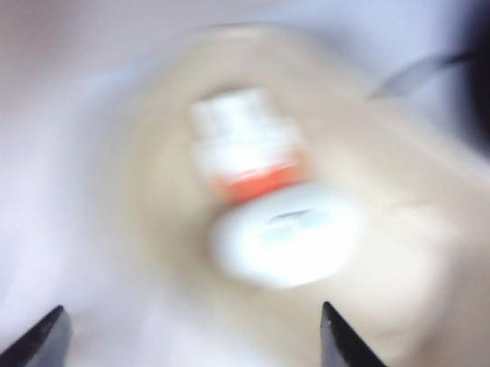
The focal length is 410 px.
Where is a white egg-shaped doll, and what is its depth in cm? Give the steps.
Pixel: (285, 242)
Edge pixels: (272, 193), (302, 285)
Size in pixels = √((302 − 272)² + (285 − 193)²) = 97 px
Physical size ≈ 4.2 cm
Distance = focal length × physical size / size in pixels = 410 × 4.2 / 97 = 17.8 cm
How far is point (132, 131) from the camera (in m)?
0.204
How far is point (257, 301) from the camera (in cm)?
20.2
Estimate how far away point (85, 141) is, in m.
0.202
